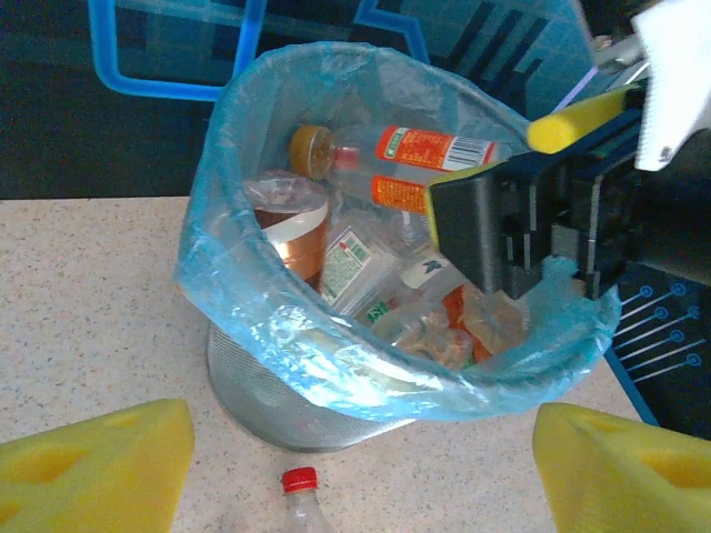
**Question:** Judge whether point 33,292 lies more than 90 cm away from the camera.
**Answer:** no

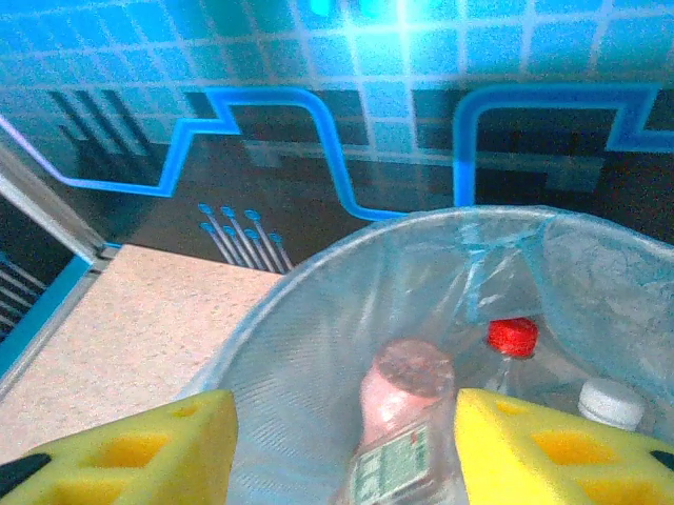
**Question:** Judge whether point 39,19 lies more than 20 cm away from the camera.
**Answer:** yes

